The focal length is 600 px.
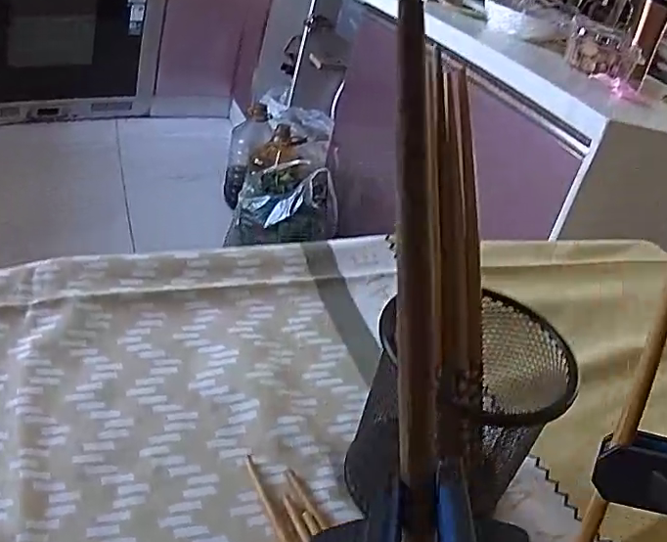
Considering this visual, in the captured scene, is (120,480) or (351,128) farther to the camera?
(351,128)

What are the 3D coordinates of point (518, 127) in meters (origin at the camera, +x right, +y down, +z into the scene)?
(0.284, -0.228, 0.893)

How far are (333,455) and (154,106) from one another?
2367 millimetres

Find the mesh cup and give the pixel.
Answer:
(488, 415)

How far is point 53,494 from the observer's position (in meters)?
0.248

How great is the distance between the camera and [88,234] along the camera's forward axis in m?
1.670

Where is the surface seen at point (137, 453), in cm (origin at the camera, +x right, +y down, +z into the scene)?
(-9.9, 8.8, 27.8)

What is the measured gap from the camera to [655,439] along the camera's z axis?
165 millimetres

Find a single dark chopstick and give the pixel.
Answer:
(414,237)

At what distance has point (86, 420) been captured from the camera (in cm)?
28.7

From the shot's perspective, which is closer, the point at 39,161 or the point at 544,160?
the point at 544,160

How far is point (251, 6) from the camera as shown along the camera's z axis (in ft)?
7.399

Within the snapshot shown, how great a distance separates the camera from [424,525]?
110mm

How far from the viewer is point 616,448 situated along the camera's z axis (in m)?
0.163

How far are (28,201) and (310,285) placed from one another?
1669 millimetres

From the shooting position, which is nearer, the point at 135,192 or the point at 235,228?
the point at 235,228

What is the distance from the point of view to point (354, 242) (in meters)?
0.459

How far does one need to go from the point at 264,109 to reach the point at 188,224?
0.417 metres

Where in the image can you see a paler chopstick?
[655, 356]

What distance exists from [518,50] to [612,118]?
0.320 m
